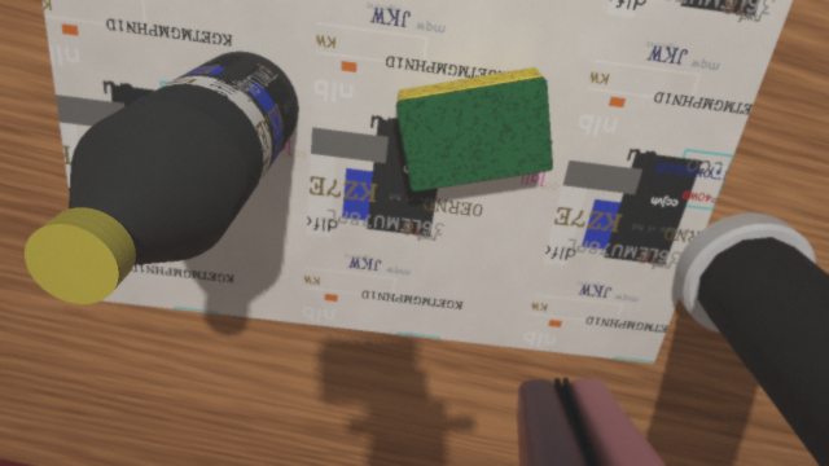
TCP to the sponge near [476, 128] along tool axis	0.269 m
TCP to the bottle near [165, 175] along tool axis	0.136 m
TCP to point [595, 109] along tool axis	0.302 m
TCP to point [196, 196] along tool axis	0.141 m
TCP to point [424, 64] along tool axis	0.304 m
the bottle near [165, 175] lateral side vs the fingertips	Left
